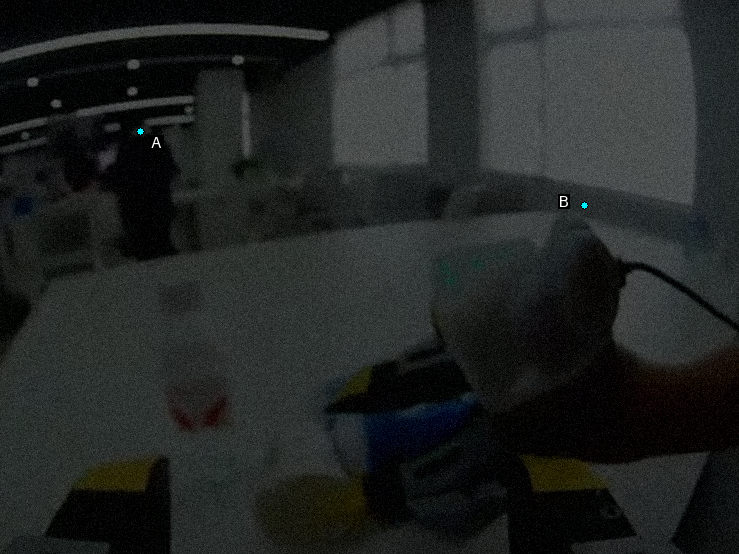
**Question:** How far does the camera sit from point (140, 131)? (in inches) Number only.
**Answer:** 86.3

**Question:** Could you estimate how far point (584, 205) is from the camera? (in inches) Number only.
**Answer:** 92.1

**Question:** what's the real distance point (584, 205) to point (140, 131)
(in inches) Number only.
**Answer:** 122.1

